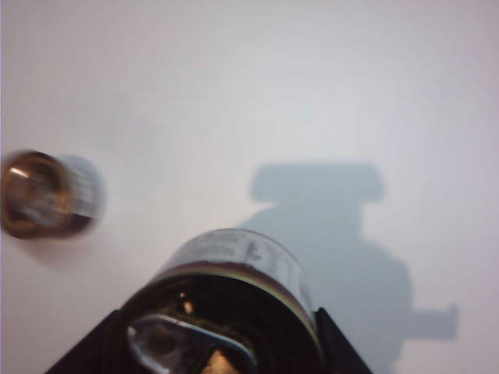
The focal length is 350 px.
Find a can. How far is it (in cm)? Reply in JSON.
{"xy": [46, 195], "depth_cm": 21.8}
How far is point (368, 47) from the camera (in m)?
0.247
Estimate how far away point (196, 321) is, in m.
0.080
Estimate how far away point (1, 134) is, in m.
0.270
